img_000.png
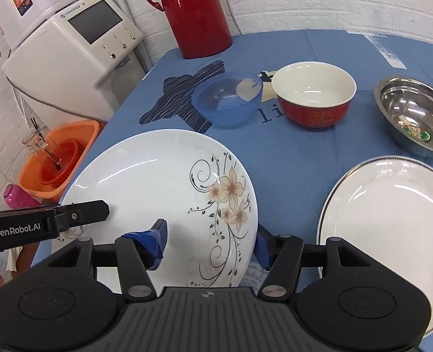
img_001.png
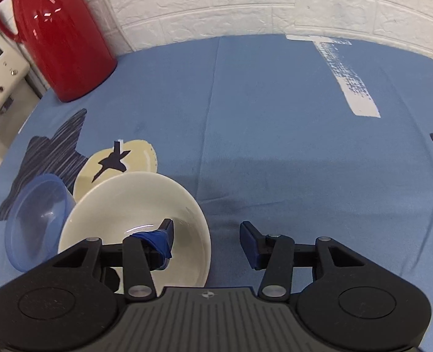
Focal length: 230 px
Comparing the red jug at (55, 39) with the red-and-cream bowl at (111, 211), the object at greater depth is the red jug.
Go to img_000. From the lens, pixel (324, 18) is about 43.8 cm away.
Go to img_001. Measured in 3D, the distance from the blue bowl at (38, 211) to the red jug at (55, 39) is 26.7 cm.
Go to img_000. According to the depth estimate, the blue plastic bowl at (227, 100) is 35.8 cm from the camera.
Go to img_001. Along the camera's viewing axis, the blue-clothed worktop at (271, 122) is 22.7 cm out.
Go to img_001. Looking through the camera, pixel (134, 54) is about 37.5 cm away.
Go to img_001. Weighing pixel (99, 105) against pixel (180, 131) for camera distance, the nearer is pixel (180, 131).
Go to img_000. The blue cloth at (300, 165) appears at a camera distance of 24.8 cm.
